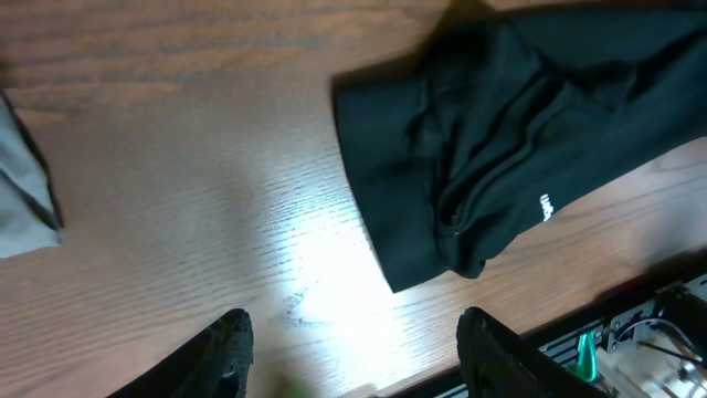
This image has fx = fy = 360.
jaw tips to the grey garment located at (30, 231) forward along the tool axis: 4.8 in
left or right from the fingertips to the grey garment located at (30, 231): Left
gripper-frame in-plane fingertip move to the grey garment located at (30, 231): Left by 8.1 in, down by 1.8 in
